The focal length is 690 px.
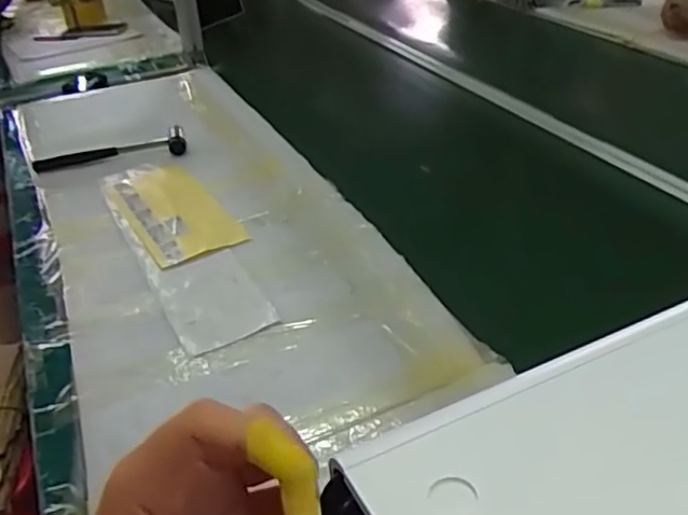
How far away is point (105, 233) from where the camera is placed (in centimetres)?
95.6

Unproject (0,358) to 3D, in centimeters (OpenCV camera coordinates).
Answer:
(-53.3, 15.6, 106.9)

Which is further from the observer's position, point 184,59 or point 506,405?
point 184,59

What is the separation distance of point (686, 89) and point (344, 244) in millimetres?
1024

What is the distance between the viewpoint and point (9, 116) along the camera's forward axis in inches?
53.19

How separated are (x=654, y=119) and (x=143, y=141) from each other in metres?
1.149

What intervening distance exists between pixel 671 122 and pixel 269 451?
1.565 m

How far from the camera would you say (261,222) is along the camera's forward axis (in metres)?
0.938

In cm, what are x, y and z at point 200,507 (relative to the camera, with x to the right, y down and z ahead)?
(-5.6, 9.7, 26.6)

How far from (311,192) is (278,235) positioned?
9.0cm

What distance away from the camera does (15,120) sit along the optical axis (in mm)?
1361

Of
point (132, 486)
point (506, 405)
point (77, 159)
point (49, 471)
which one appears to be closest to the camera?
point (506, 405)

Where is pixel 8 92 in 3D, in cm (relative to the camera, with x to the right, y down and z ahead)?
(-71.3, -35.1, 146.2)

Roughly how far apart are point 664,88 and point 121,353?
4.337ft

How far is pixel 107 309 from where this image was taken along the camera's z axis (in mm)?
804

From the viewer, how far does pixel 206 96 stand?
4.641 feet

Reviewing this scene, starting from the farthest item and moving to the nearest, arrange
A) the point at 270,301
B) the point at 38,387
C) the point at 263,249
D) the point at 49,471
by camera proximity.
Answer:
1. the point at 263,249
2. the point at 270,301
3. the point at 38,387
4. the point at 49,471

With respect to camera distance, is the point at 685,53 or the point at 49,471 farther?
the point at 685,53

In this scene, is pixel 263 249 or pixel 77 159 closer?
pixel 263 249

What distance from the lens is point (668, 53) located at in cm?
143.3

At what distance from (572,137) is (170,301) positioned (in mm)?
744

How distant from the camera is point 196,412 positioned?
0.242m

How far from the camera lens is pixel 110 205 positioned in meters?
1.007
